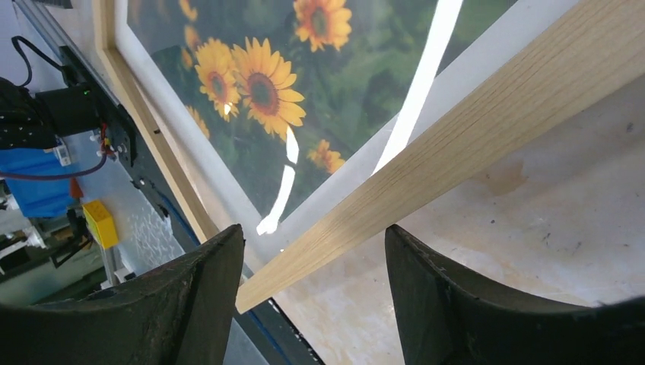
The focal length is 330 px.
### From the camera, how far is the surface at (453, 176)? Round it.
The depth is 13 cm.

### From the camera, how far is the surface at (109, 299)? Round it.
The depth is 7 cm.

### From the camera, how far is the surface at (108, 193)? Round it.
The depth is 65 cm.

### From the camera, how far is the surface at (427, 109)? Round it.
The depth is 16 cm.

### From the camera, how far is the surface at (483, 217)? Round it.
The depth is 16 cm.

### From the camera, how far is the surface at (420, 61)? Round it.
The depth is 15 cm.

